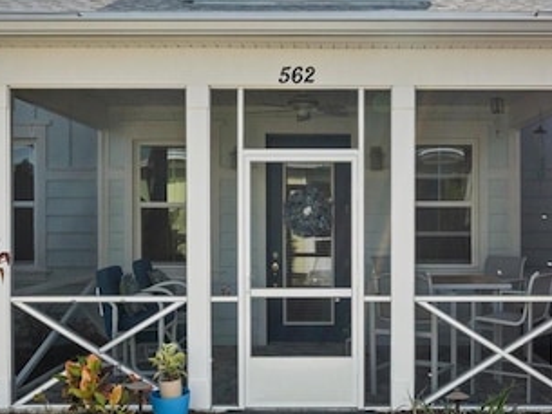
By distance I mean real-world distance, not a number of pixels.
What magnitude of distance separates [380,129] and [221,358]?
2.30 m

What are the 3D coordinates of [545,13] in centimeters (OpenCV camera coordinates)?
(250, -179, 661)

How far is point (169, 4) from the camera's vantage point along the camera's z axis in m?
8.85

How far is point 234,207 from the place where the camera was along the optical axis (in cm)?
595

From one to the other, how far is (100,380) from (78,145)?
2067 mm

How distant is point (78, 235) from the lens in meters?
6.49

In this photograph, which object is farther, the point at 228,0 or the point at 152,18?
the point at 228,0

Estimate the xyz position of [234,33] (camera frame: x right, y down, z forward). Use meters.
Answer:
(-0.31, -1.33, 5.62)

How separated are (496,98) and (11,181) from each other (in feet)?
13.3

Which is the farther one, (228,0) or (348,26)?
(228,0)

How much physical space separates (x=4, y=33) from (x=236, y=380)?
3300 mm

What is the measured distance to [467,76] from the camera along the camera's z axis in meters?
5.80

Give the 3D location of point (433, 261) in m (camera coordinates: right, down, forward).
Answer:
(1.31, 0.45, 5.94)

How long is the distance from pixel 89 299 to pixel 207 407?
1.35 metres

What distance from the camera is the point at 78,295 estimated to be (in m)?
6.25

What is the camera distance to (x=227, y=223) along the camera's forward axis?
19.6 feet

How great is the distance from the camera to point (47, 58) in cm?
601

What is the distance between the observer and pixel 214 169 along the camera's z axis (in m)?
6.02

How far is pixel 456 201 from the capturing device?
5923mm

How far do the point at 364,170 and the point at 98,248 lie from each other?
2.43 meters
